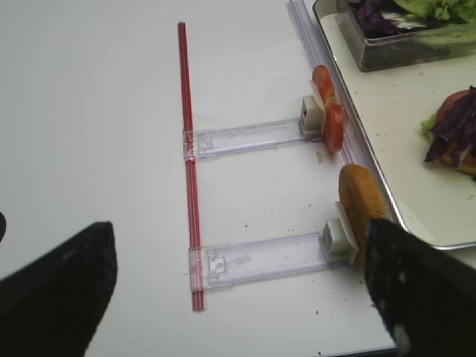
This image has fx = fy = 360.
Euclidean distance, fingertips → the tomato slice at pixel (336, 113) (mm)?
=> 253 millimetres
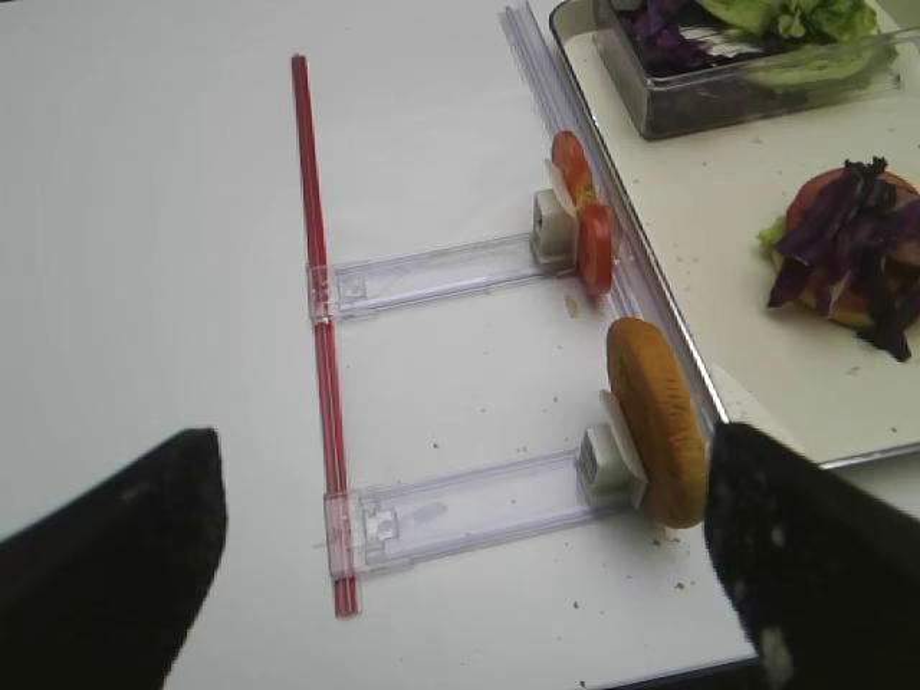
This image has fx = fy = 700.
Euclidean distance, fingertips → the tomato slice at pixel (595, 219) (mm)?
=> 250 millimetres
